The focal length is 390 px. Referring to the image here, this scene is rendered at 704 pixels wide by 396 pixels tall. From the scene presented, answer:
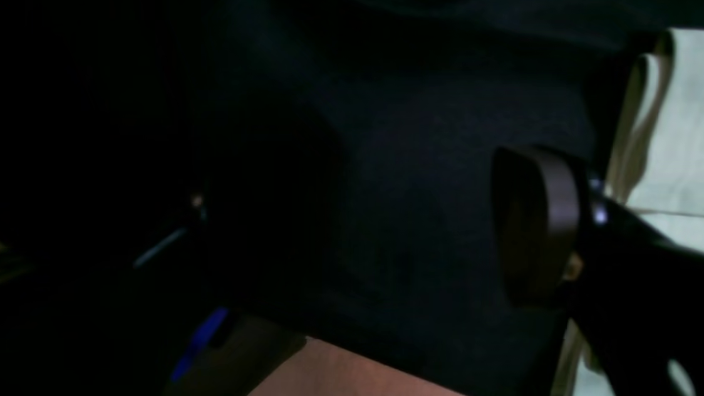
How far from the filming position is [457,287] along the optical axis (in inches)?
7.84

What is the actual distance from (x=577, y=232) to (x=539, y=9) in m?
0.136

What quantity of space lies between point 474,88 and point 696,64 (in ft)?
0.283

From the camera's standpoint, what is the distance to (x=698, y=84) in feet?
0.445

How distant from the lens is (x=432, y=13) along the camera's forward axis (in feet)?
0.583

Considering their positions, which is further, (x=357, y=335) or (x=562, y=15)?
(x=357, y=335)

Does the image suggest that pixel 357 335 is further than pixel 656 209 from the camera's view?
Yes

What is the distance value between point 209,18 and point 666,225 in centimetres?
24.3

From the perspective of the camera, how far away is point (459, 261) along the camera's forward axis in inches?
7.75

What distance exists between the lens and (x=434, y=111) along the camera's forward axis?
0.189 meters

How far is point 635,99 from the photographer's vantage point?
15.1 cm

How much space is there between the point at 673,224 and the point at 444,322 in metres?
0.117

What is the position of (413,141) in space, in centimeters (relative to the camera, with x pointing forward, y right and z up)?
(19.6, 3.2, 2.9)

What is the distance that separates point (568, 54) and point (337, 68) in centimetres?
11.0

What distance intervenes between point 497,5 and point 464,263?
4.91 inches

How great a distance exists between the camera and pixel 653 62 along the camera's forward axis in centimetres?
14.0

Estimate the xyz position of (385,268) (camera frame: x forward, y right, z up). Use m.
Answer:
(0.214, 0.019, -0.039)

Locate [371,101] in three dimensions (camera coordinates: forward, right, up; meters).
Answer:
(0.199, 0.011, 0.050)

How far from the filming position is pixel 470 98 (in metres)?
0.182

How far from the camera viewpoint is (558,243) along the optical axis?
68 mm
